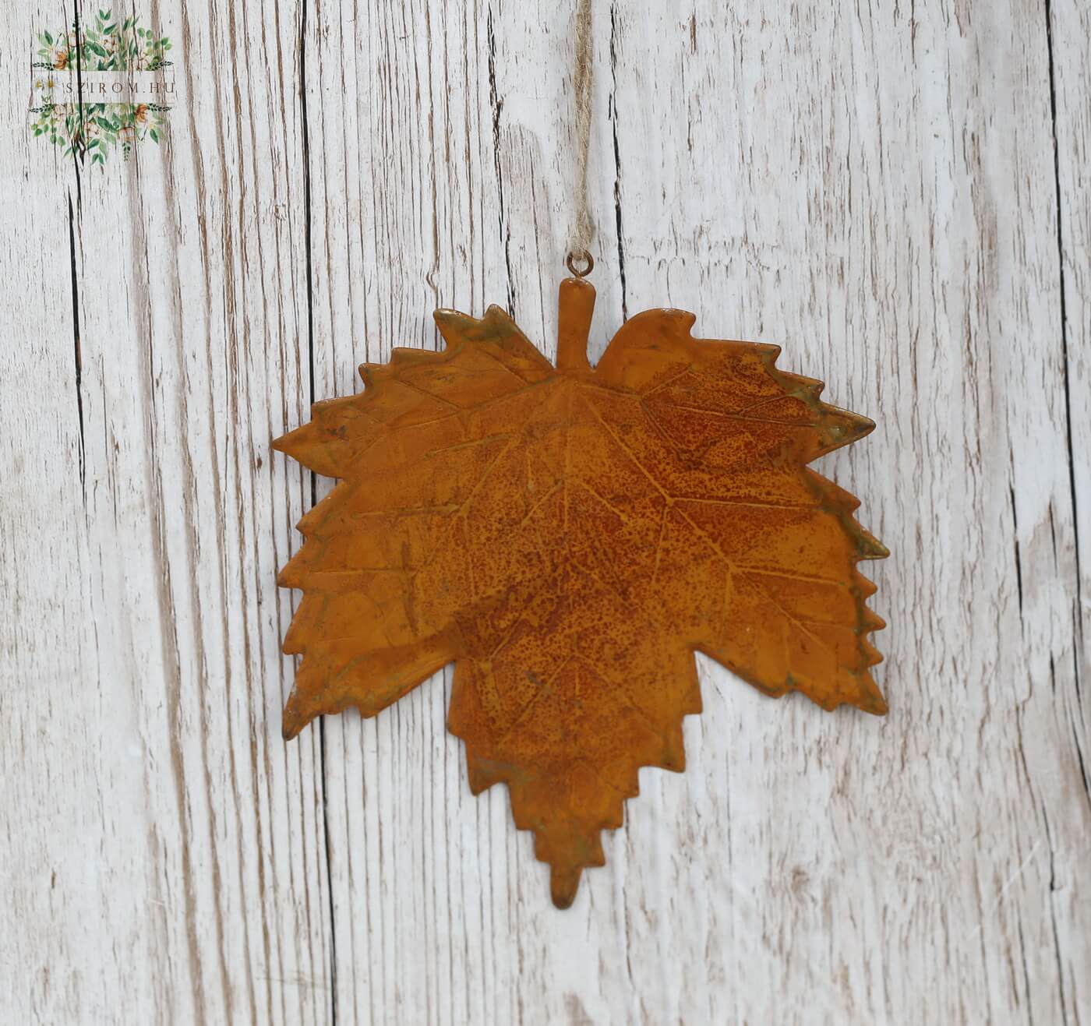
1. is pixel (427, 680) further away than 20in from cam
No
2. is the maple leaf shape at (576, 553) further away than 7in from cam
Yes
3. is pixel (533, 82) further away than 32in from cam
No
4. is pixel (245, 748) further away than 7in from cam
Yes
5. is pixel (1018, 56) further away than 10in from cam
Yes
